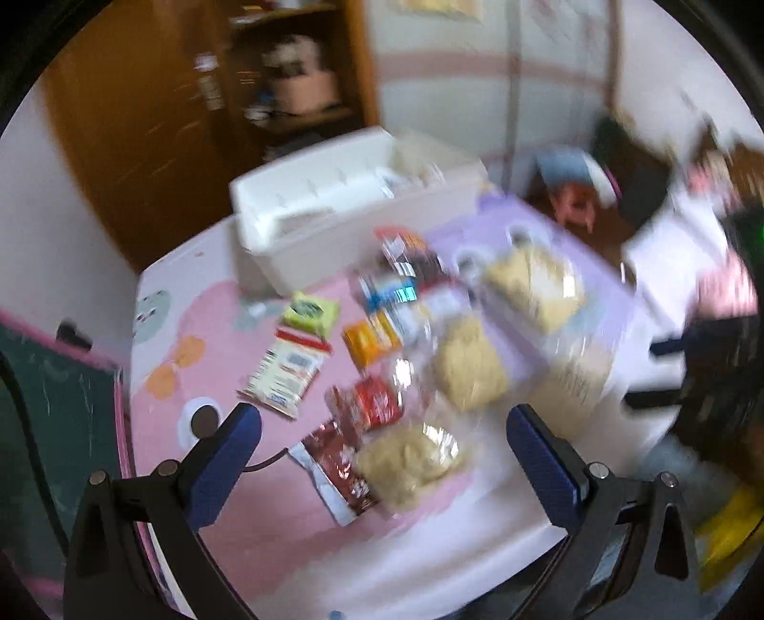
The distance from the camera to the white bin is 0.285 metres.
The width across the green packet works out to 0.040 metres.
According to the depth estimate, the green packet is 0.307 metres from the camera.
